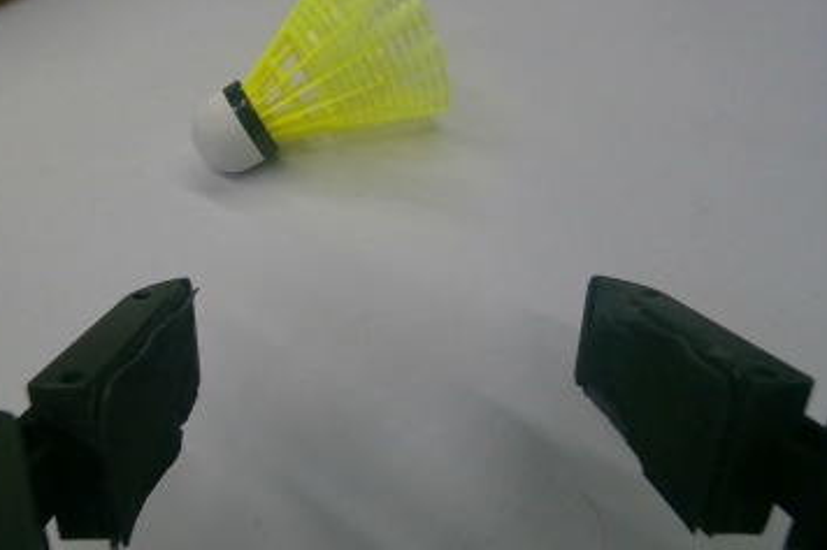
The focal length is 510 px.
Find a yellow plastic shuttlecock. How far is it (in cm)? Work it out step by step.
Position in the image: (347, 75)
Edge pixels: (208, 101), (436, 35)
Size in pixels = √((436 − 208)² + (101 − 35)²) = 237 px
Physical size ≈ 7.4 cm
Distance = focal length × physical size ÷ size in pixels = 510 × 7.4 ÷ 237 = 15.9 cm
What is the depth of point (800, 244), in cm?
13.7
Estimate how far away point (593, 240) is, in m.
0.145
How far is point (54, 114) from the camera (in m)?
0.213
